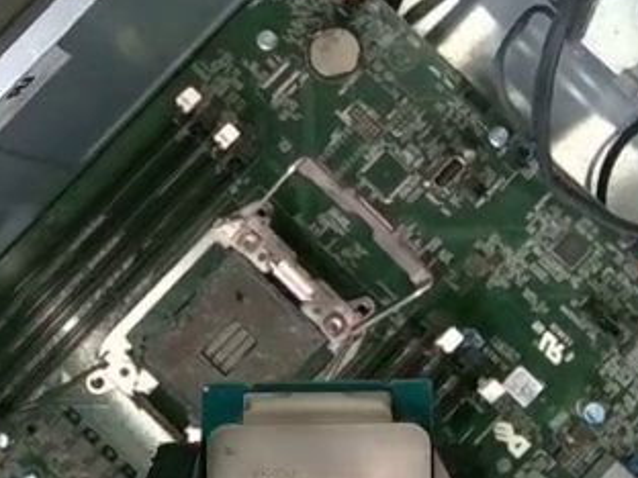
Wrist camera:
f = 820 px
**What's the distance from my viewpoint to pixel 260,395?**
That's 161 mm.

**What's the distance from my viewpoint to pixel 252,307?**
That's 322 mm.

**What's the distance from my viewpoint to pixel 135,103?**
That's 315 mm.

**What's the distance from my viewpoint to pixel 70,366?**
That's 322 mm.

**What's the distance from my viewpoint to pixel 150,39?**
That's 265 mm.

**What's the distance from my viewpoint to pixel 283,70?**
That's 324 mm.

